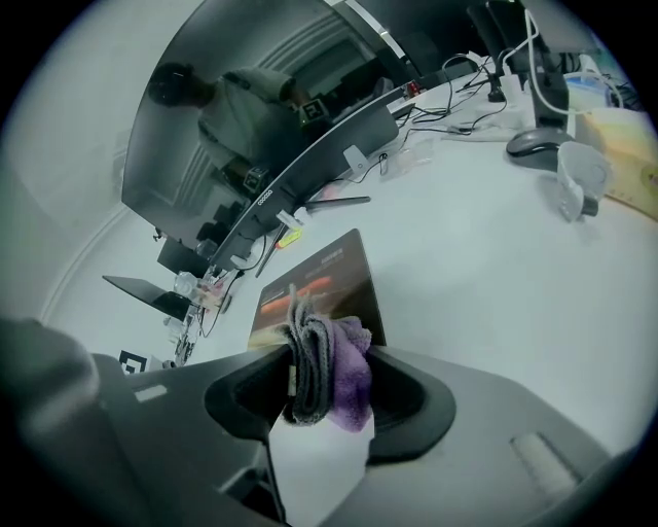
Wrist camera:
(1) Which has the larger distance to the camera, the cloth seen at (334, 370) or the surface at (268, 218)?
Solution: The surface at (268, 218)
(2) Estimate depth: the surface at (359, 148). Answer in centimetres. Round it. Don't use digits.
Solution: Thirty-one centimetres
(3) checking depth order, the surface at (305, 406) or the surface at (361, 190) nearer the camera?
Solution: The surface at (305, 406)
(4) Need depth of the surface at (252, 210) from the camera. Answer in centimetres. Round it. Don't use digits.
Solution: Thirty-one centimetres
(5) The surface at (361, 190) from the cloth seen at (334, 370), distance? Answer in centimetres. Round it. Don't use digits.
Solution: Twenty-eight centimetres
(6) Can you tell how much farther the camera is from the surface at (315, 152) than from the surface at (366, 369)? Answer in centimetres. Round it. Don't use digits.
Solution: Sixteen centimetres
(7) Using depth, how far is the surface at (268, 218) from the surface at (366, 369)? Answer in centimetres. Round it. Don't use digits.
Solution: Forty-three centimetres
